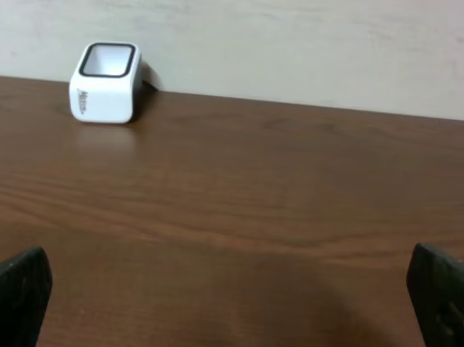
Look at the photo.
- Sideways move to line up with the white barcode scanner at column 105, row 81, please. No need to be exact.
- 166 mm to the left.
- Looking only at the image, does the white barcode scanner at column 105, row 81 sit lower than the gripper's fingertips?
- No.
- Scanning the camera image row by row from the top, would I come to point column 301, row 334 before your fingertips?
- No.
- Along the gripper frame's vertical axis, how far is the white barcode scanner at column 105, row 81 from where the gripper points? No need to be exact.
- 45 mm down.
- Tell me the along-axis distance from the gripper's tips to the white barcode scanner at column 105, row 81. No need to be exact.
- 404 mm.
